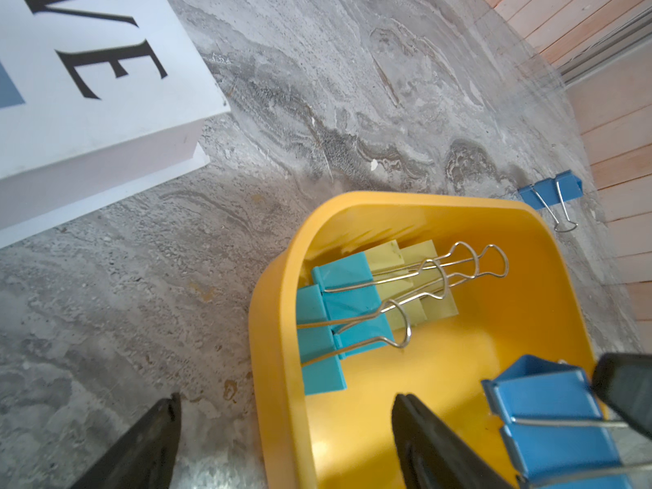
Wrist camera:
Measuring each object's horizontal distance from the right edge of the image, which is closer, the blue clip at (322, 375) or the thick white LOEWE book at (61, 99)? The blue clip.
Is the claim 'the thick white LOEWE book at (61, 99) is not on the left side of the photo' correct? No.
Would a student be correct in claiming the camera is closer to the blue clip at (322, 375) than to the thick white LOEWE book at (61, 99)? No.
